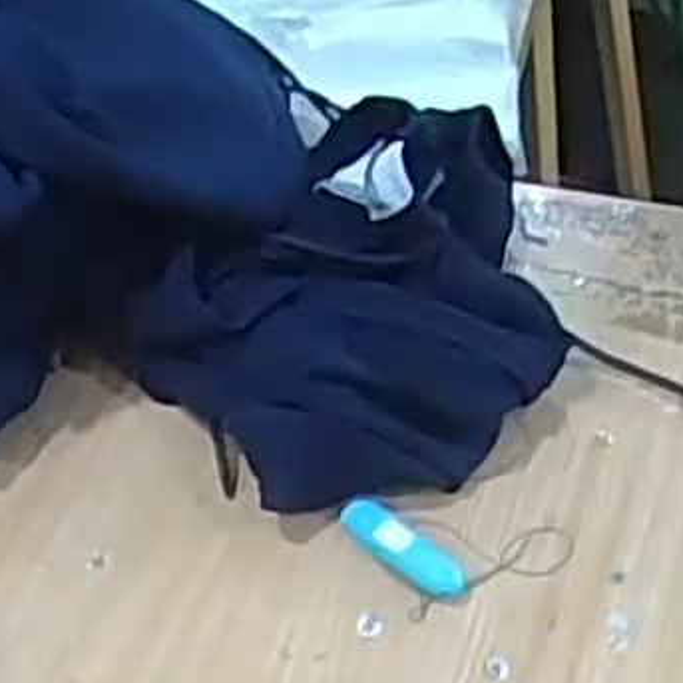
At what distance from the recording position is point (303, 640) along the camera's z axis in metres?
0.598

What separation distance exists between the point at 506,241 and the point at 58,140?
0.785ft

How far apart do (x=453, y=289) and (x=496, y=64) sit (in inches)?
11.22

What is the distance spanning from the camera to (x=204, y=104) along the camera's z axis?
70.7 cm

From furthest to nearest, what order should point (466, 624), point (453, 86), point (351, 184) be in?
point (453, 86)
point (351, 184)
point (466, 624)

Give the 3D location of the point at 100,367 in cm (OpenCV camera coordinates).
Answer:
(-11.9, 1.4, 71.6)

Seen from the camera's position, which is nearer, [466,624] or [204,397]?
[466,624]

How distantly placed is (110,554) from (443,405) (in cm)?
16.5

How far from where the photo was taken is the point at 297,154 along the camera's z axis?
70.8 cm

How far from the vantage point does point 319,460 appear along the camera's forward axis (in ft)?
2.067

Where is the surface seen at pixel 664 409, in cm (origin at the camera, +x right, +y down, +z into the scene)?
(15.4, 3.2, 65.6)

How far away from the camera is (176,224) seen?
671 millimetres

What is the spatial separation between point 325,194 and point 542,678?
0.243 metres

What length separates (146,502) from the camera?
25.70 inches

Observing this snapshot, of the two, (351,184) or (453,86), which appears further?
(453,86)

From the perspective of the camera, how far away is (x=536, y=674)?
1.881ft

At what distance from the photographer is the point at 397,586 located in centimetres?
60.6

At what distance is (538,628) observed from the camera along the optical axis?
1.929ft

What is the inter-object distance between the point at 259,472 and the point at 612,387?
0.576ft

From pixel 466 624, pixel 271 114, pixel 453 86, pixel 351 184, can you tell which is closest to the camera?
pixel 466 624

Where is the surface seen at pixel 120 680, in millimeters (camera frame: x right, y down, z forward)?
(-94, 144, 596)

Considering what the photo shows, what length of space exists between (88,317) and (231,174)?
0.353 ft
